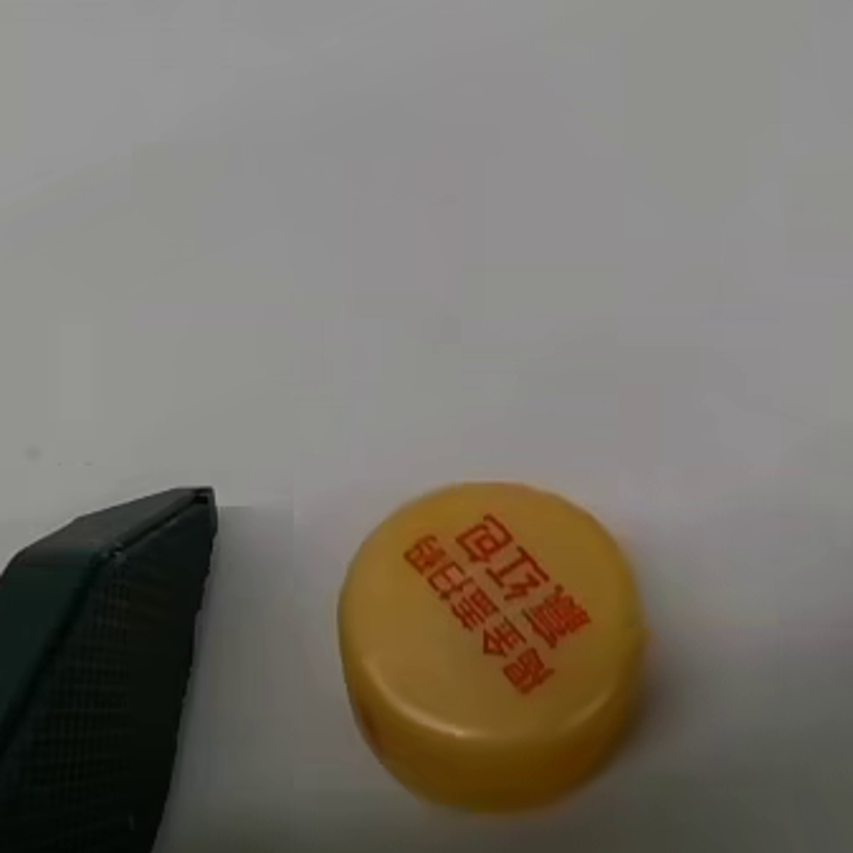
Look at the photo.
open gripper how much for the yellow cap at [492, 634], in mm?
25mm
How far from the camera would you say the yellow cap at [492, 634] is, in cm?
8.5cm
